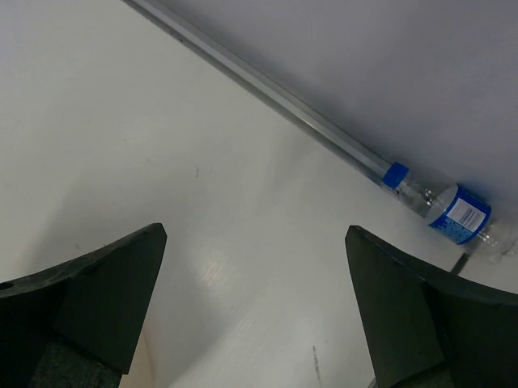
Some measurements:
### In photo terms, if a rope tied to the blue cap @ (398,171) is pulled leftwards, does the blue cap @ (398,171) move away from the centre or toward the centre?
Toward the centre.

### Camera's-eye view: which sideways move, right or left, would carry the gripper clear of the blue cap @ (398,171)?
Left.

